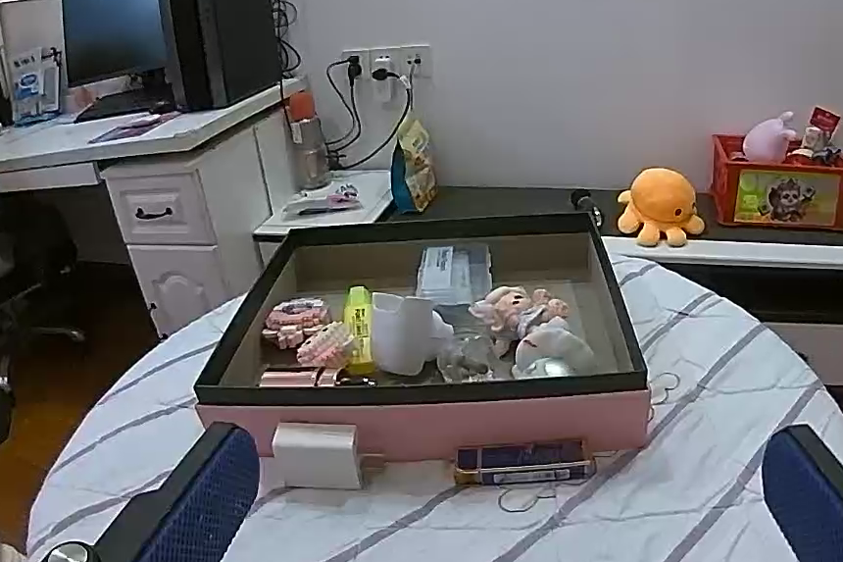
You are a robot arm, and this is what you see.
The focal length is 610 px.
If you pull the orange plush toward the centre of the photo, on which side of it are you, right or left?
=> left
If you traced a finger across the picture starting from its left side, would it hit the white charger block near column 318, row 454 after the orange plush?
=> no
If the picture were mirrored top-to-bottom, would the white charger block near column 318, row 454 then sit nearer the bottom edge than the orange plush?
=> no
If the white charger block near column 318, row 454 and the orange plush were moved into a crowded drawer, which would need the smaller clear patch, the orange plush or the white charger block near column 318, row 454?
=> the white charger block
